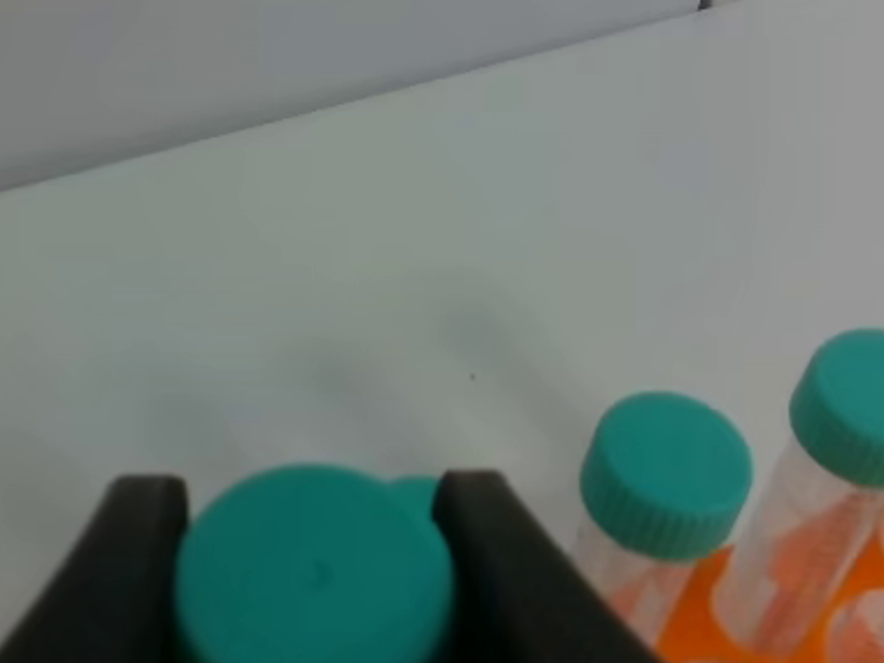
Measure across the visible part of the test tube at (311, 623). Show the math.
Physical size: about 1.9 cm
Endpoints: (177, 623), (452, 623)
Size in pixels = 452 - 177 = 275 px
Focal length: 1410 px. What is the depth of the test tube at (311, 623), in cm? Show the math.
Distance = focal length * physical size / size in pixels = 1410 * 1.9 / 275 = 9.7 cm
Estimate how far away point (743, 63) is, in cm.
45.5
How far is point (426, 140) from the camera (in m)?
0.421
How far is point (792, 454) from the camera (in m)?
0.213
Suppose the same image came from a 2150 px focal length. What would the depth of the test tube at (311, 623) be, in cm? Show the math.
Distance = focal length * physical size / size in pixels = 2150 * 1.9 / 275 = 14.9 cm
